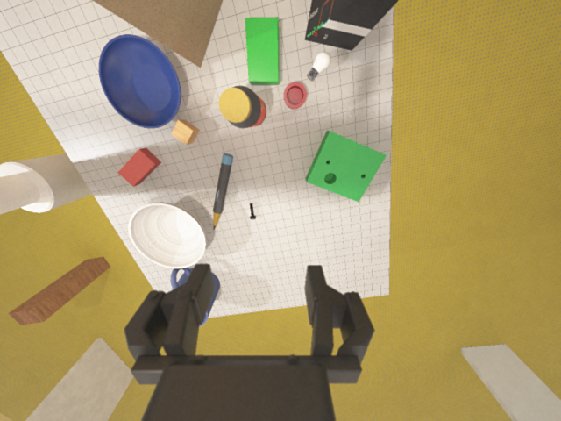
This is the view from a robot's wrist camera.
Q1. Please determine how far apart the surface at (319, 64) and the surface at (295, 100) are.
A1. 50 millimeters

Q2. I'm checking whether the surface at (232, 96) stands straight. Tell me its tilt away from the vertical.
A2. 90 degrees

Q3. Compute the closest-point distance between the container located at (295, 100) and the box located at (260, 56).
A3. 11 millimeters

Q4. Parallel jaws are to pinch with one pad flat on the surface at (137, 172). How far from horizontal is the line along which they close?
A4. 90 degrees

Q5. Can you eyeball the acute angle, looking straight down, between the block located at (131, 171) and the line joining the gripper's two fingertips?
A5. 40 degrees

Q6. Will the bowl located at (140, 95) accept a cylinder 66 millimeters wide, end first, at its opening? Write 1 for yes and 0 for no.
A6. 1

